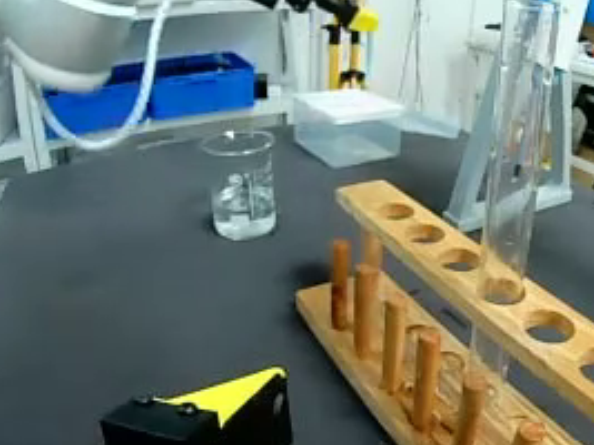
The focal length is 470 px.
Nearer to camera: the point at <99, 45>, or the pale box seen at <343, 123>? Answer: The point at <99, 45>
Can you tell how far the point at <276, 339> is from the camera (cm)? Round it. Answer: Approx. 30 centimetres
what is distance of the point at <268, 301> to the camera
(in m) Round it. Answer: Approx. 0.34 metres
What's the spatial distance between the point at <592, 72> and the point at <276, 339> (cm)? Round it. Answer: Approx. 189 centimetres
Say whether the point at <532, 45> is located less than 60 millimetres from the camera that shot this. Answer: No
